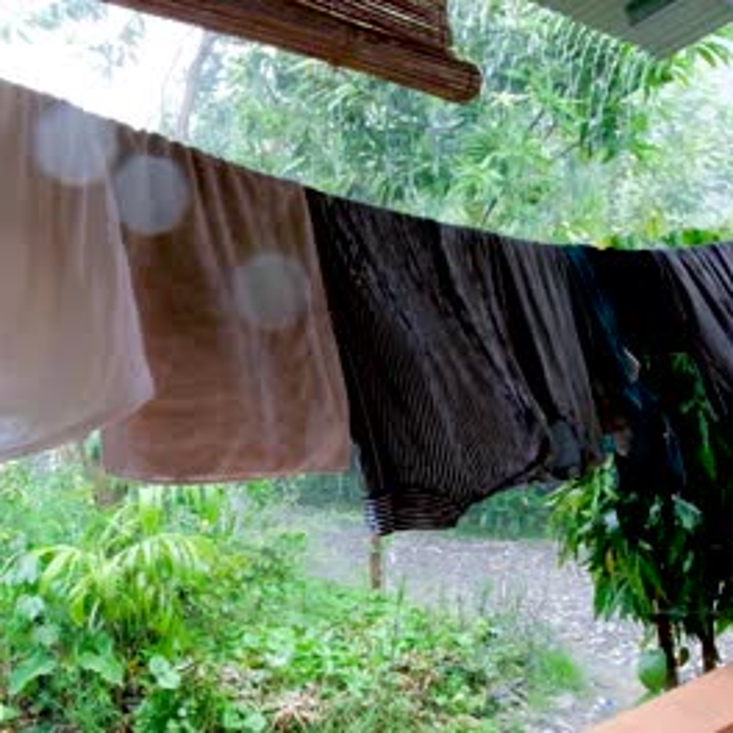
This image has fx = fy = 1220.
- Range to the wet clothing @ (226, 323) in cm?
- 214 centimeters
- Quick one: depth of the black striped garment @ (453, 359) in cm?
- 246 centimeters
- Ignore everything else; how wide is the black striped garment @ (453, 359) in cm?
- 49 centimeters
- The wet clothing @ (226, 323) length in cm?
- 59 centimeters
